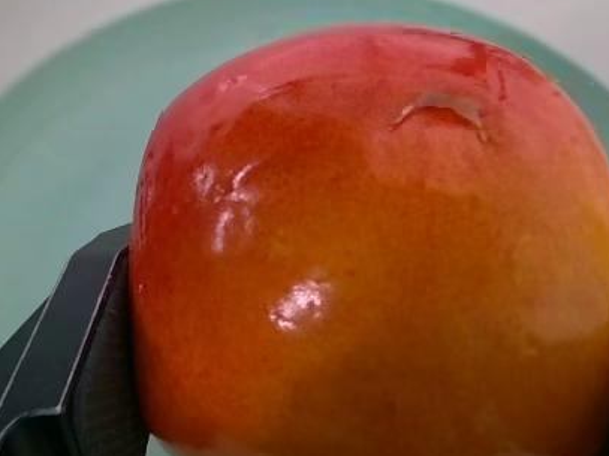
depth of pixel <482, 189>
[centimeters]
6.4 cm
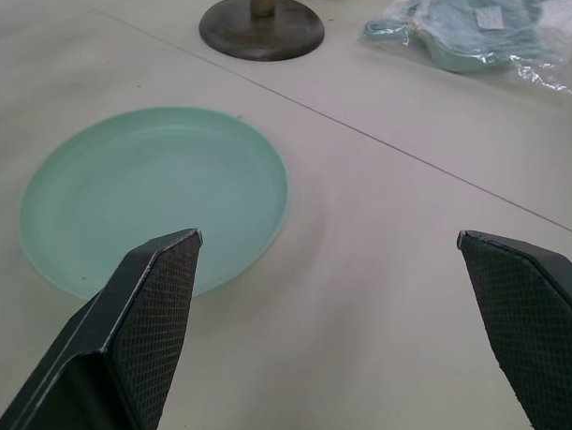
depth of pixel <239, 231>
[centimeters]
26.5 cm
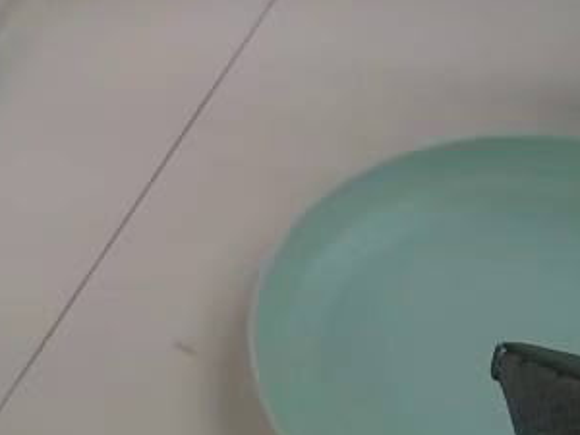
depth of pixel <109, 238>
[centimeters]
33.2 cm
